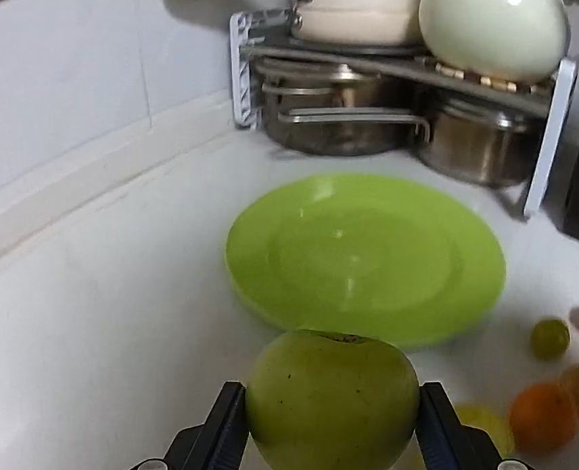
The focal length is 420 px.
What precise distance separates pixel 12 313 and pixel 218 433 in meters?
0.309

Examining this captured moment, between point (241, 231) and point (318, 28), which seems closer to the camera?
point (241, 231)

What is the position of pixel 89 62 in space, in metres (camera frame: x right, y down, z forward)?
(-0.220, -0.192, 0.391)

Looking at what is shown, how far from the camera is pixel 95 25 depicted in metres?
0.376

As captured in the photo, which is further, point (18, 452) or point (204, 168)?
point (204, 168)

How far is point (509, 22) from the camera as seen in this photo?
0.294 meters

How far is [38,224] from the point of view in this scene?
39.4cm

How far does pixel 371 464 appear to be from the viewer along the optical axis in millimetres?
89

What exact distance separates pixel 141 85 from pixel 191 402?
377 millimetres

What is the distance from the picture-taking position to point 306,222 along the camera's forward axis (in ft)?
1.219

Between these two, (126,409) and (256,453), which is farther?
(126,409)

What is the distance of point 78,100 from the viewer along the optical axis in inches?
15.73

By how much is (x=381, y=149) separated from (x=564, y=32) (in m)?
0.262

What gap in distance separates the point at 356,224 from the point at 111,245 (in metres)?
0.227

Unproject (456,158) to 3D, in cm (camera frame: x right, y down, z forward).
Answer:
(18.2, -8.8, 43.1)

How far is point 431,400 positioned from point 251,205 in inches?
11.39

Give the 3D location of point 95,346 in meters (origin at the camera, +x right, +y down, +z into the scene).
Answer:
(-0.141, 0.075, 0.268)

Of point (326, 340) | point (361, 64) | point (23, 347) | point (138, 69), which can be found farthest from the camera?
point (138, 69)

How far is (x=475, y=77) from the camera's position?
34.7 centimetres

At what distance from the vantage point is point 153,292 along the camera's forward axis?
31.2cm

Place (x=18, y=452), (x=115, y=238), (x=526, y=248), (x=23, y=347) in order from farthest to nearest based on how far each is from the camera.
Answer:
1. (x=115, y=238)
2. (x=526, y=248)
3. (x=23, y=347)
4. (x=18, y=452)

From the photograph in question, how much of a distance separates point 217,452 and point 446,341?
0.219 m

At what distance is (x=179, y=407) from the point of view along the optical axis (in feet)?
0.747
